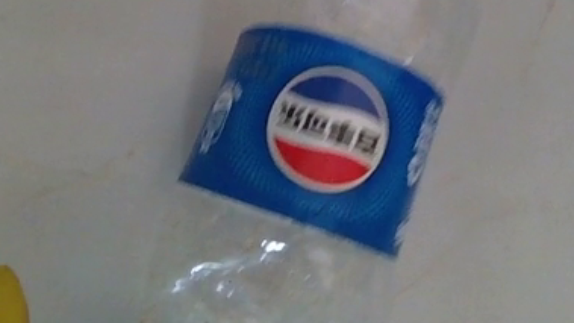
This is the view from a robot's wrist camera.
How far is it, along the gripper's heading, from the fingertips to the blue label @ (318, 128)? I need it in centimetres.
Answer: 4.0 cm.
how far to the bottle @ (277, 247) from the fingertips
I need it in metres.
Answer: 0.028 m.
